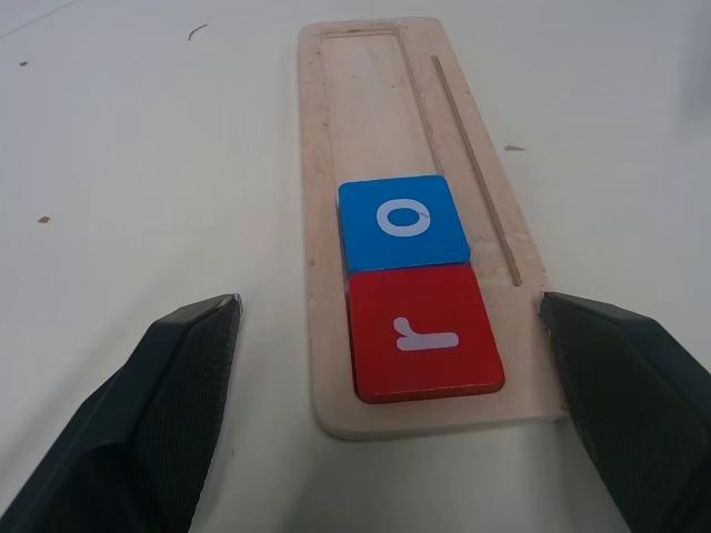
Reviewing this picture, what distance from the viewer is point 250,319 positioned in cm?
11.0

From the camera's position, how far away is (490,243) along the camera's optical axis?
4.66 inches

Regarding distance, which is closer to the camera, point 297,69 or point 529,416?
point 529,416

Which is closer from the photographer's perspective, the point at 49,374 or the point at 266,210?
the point at 49,374

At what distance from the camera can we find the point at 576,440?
92mm

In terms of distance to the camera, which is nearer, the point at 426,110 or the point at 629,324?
the point at 629,324

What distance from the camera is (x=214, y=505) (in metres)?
0.085

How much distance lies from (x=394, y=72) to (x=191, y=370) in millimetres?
139

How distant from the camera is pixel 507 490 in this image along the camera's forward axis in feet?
0.286

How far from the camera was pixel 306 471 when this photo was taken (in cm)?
8.9

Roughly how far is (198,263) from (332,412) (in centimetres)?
5.7

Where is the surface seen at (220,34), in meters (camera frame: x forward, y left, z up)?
(0.196, 0.061, 0.106)

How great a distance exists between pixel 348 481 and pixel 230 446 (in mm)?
26

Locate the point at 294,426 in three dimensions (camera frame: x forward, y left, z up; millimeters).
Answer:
(94, 13, -34)

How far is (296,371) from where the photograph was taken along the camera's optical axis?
0.102 meters

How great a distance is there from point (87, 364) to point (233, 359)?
0.036 meters

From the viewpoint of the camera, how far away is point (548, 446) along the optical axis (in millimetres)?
92

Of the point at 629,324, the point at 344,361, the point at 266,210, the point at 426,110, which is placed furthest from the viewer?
the point at 426,110

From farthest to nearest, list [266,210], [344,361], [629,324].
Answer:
[266,210] > [344,361] > [629,324]

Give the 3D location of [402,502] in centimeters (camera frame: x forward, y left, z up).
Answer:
(8.6, -0.9, -4.6)

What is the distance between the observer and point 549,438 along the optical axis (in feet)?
0.303

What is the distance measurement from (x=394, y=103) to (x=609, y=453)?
0.127 metres
